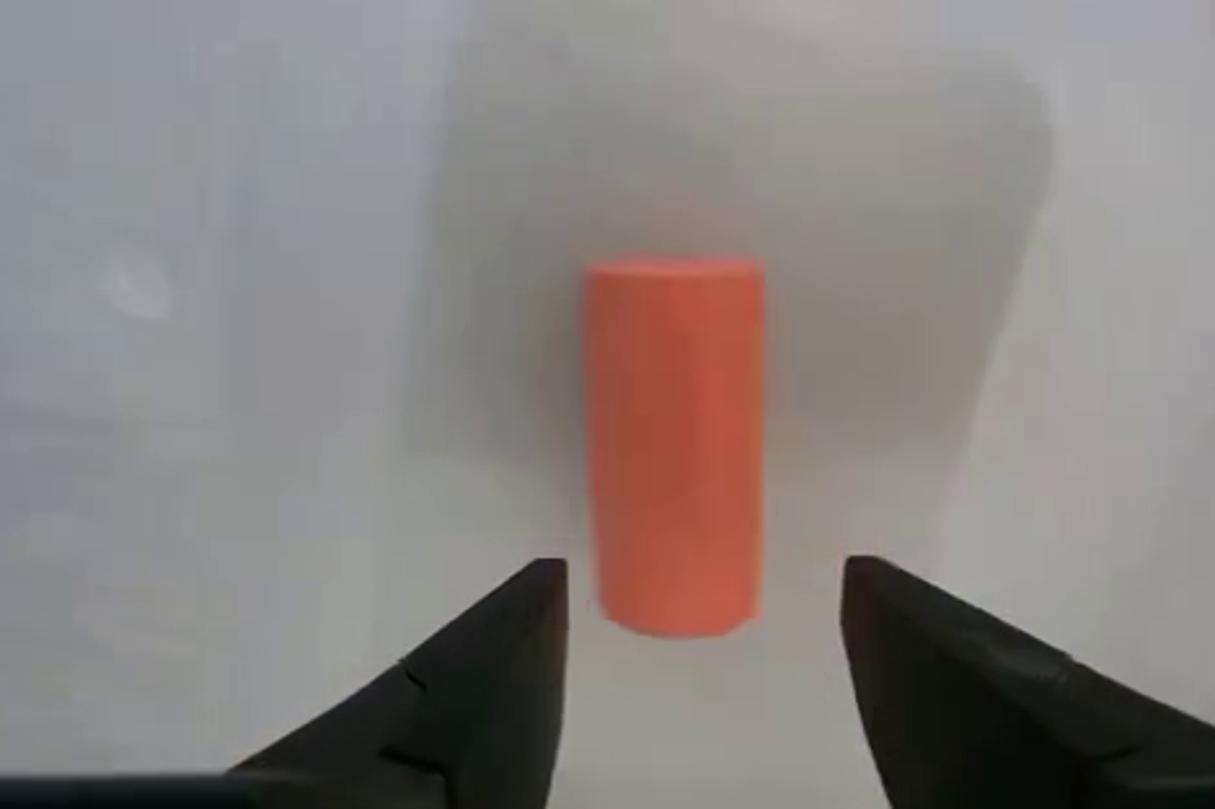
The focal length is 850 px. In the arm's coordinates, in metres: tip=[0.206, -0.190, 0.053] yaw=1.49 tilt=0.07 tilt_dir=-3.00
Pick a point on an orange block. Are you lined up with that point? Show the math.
Orange block: pixel (670, 443)
Going straight down, the gripper lands at: (717, 545)
Offset right in the picture ≈ -0.007 m
Offset up in the picture ≈ 0.016 m
Picture right, in the arm's axes = (cos(yaw), sin(yaw)) = (cos(1.49), sin(1.49)) = (0.081, 0.997)
Picture up, in the arm's axes = (-sin(yaw), cos(yaw)) = (-0.997, 0.081)
Move = offset right × picture right + offset up × picture up = -0.007 × (0.081, 0.997) + 0.016 × (-0.997, 0.081) = (-0.017, -0.006) m
Goal = tip + move = (0.206, -0.190) + (-0.017, -0.006) = (0.189, -0.196) m
Distance to move = √((-0.017)² + (-0.006)²) = 0.018 m
Lined up (within 0.02 m)? 0.018 < 0.02, so yes
